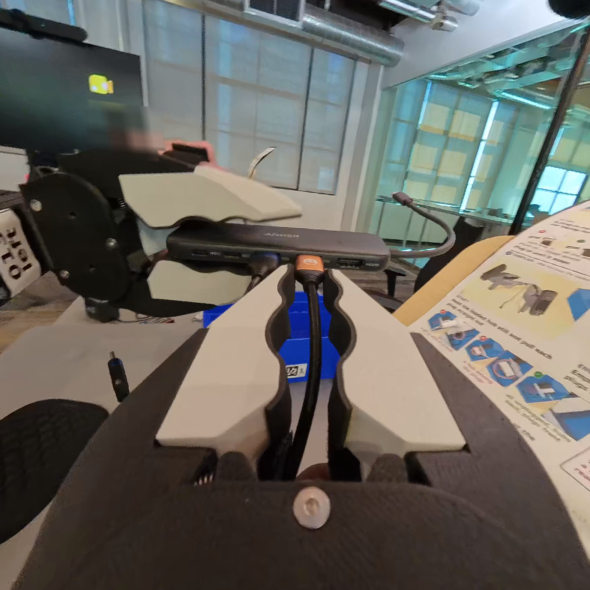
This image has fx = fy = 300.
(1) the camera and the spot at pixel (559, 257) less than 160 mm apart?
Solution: no
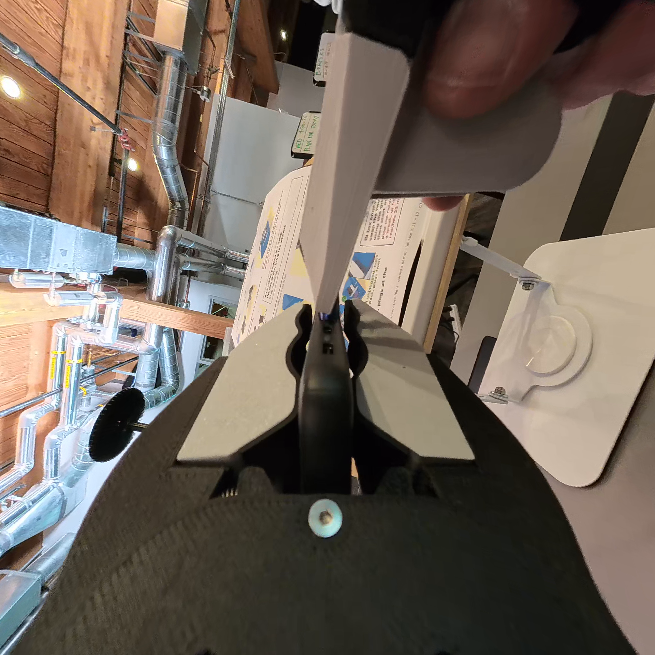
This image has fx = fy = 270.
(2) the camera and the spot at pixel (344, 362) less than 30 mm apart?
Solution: no
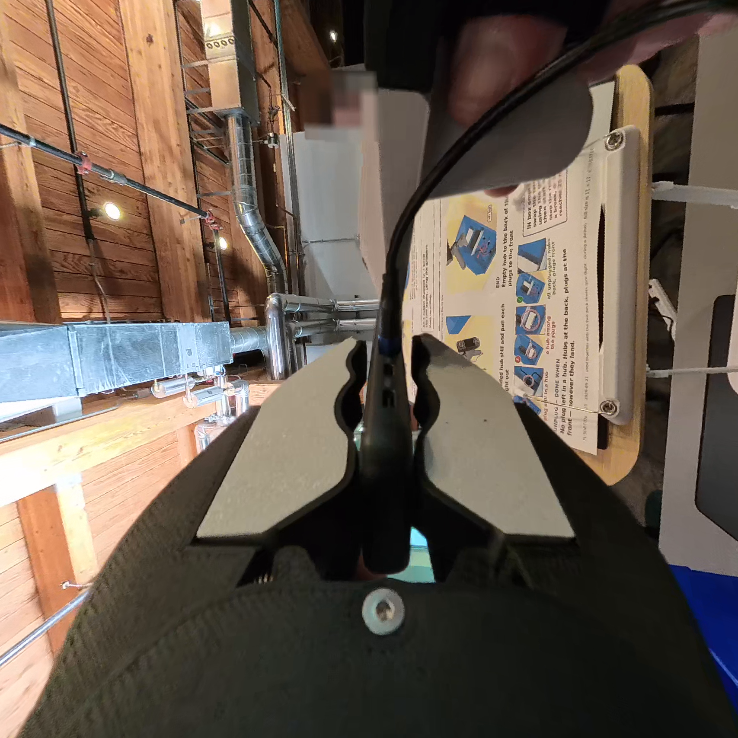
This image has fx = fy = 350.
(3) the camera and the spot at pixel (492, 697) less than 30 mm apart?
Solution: no
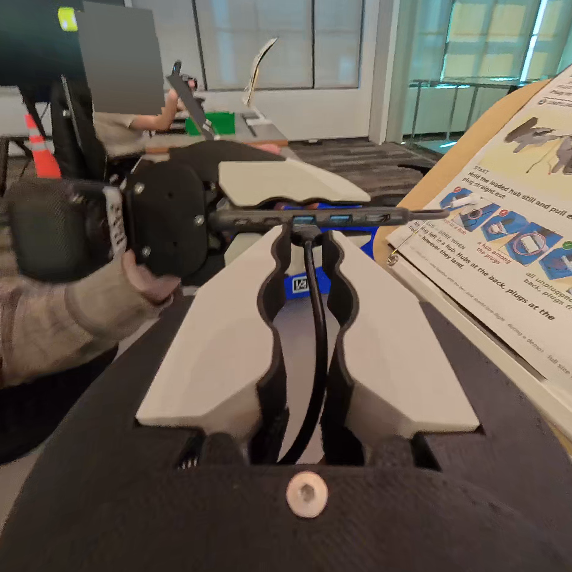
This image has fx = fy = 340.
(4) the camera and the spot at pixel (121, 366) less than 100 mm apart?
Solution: yes
